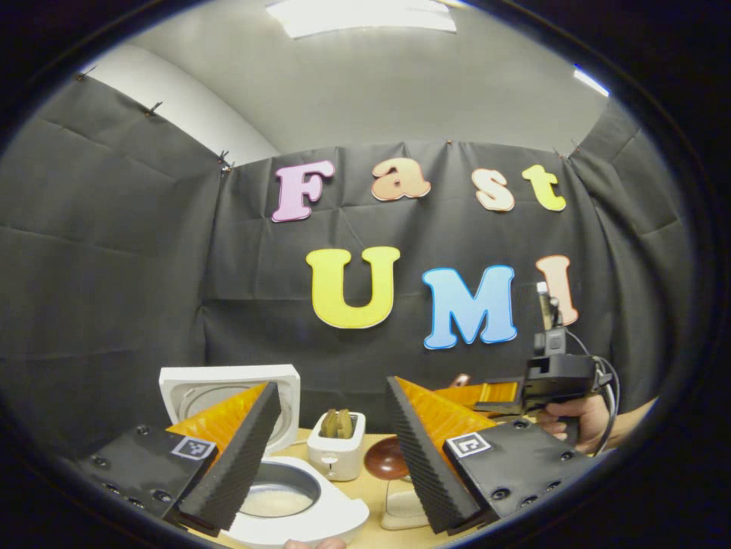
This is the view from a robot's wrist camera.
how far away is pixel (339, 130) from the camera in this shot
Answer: 89.7 in.
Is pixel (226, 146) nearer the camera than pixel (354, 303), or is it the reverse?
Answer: Pixel (354, 303).
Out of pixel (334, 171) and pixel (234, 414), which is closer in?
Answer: Pixel (234, 414).
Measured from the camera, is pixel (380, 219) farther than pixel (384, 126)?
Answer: No.
